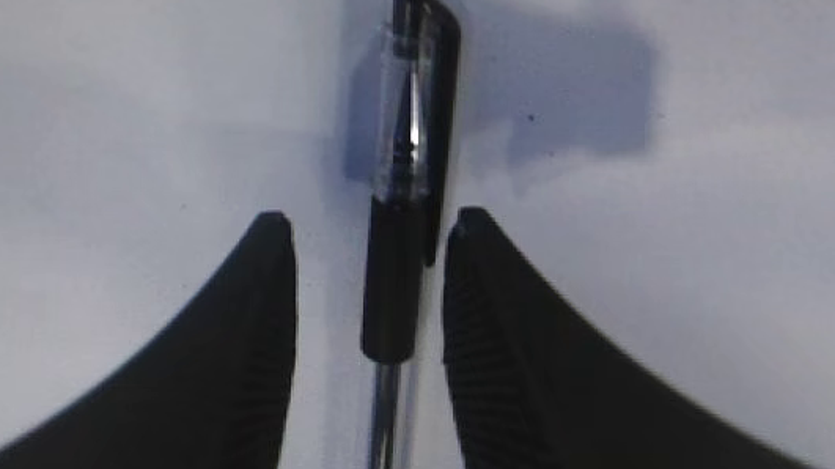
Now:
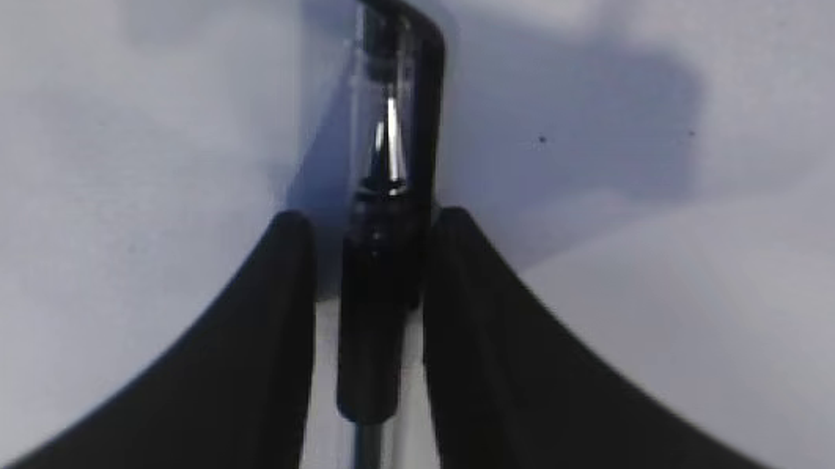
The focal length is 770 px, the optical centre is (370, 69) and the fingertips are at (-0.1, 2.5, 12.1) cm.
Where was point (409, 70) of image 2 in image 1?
[429, 49]
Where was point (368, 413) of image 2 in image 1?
[387, 353]
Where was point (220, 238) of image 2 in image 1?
[259, 196]
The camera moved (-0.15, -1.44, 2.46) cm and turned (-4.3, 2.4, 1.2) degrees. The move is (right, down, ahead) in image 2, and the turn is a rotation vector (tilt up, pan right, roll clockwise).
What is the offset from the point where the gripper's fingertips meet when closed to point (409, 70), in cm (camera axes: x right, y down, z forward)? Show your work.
Match in image 1: (429, 49)
Lens distortion: small
With the camera's turn undone = (429, 49) rotated by (4.3, -2.4, -1.2) degrees = (396, -10)
Shift in y = -10 - 70 = -80 px
Pixels from centre = -10 - 69 = -79 px
Depth = (focal length * move down - pixels from centre * move ahead) / shift = (770 * (-1.44) - (-79) * 2.46) / (-80) = (-1108.8 - (-194.34)) / (-80) = -914.46 / (-80) = 11.4 cm
Right of the camera = (x - centre x) * depth / focal length = (409 - 370) * 11.4 / 770 = 0.6 cm
Down from the camera = (y - centre y) * depth / focal length = (70 - 69) * 11.4 / 770 = 0.0 cm
Offset = (right, down, depth) - fingertips = (0.6, 0.0, 11.4) - (-0.1, 2.5, 12.1) = (0.7, -2.5, -0.7) cm
Between the fingers? no
